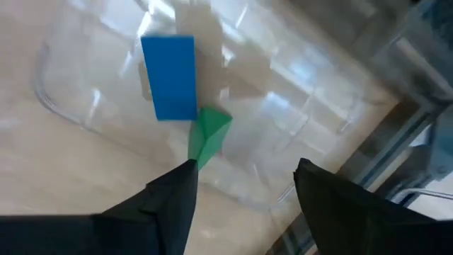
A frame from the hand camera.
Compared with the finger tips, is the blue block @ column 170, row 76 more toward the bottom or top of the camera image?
The blue block @ column 170, row 76 is nearer the top of the camera image than the finger tips.
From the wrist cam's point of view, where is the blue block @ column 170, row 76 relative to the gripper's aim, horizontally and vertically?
Move 4.7 centimetres to the left and 3.5 centimetres up to align with the blue block @ column 170, row 76.
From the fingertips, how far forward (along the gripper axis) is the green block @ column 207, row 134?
Estimated 4.7 centimetres.
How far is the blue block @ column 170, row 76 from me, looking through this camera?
14.7 centimetres, roughly.
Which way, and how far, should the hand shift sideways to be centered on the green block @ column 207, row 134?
From here, 2.3 centimetres to the left.
